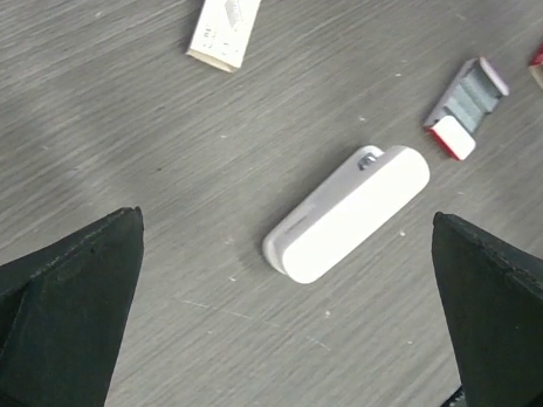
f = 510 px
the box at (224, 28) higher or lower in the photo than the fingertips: higher
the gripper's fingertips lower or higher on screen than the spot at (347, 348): higher
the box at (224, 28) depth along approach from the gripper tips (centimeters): 15.9
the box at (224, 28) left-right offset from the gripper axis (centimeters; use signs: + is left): 3.7
